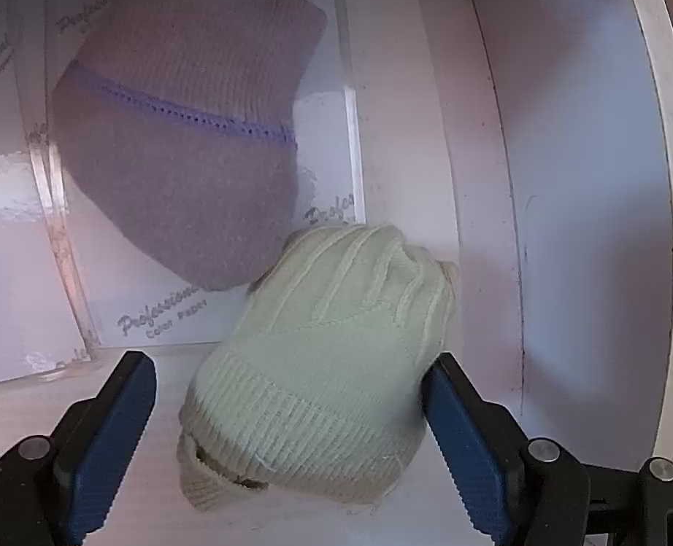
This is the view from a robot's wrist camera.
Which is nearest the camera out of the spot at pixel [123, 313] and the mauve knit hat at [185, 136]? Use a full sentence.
In this photo, of the spot at pixel [123, 313] and the mauve knit hat at [185, 136], the one closer to the camera is the mauve knit hat at [185, 136].
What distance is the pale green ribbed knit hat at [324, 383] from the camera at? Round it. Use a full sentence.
The pale green ribbed knit hat at [324, 383] has a depth from the camera of 10 centimetres.
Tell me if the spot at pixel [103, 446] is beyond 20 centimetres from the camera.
No.
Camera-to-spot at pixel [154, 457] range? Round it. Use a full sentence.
Measured from the camera, the spot at pixel [154, 457] is 16 centimetres away.
